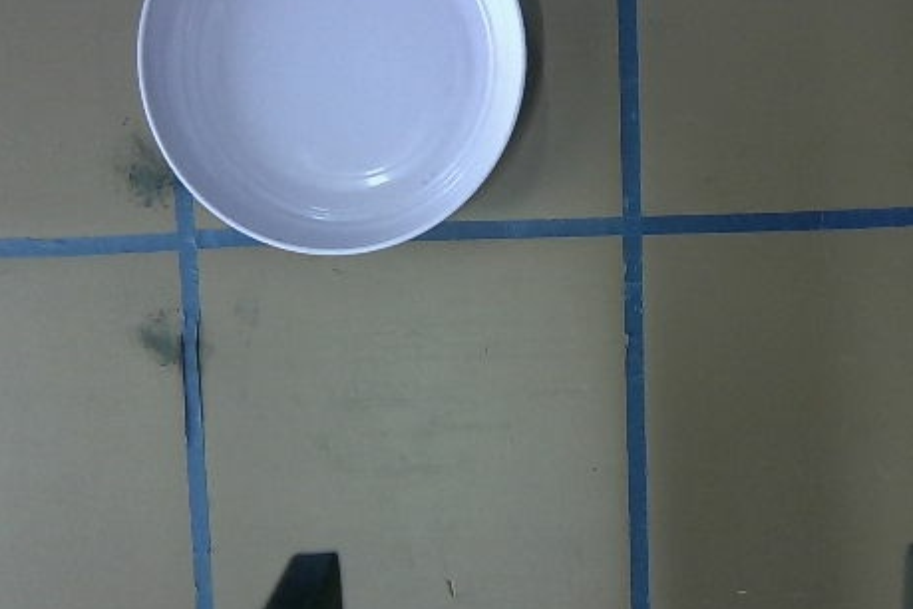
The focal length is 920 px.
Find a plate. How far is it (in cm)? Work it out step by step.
Position in the image: (333, 36)
Endpoints: (138, 55), (524, 55)
Size in the image = 524 - 138 = 386 px
Actual size ~ 19.7 cm
Distance = focal length * actual size / size in the image = 920 * 19.7 / 386 = 47.0 cm
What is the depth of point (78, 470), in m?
0.51
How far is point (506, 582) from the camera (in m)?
0.50
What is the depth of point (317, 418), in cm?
50.0
